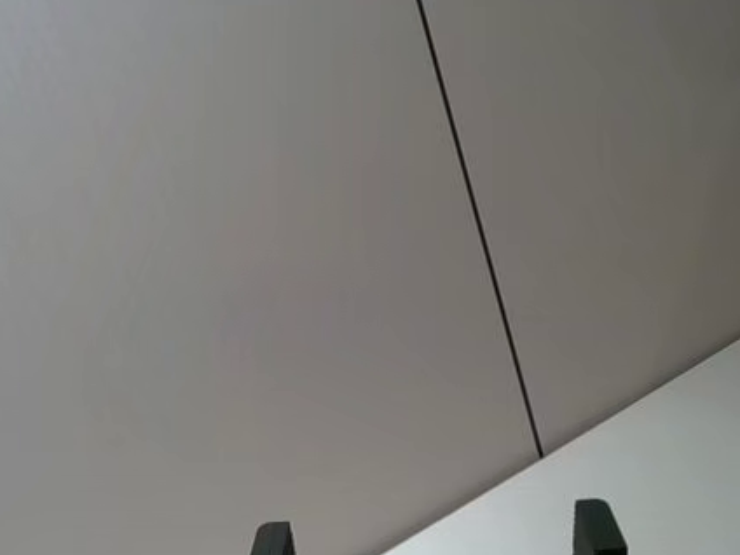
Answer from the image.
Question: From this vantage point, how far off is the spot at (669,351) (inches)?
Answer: 25.9 in

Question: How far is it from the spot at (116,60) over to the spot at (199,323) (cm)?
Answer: 17.3 cm

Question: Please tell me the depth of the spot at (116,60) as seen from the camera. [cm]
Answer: 43.4 cm

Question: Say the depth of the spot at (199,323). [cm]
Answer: 47.2 cm

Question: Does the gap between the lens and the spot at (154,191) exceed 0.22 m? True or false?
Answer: true

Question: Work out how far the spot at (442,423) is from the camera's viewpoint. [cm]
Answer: 56.1 cm

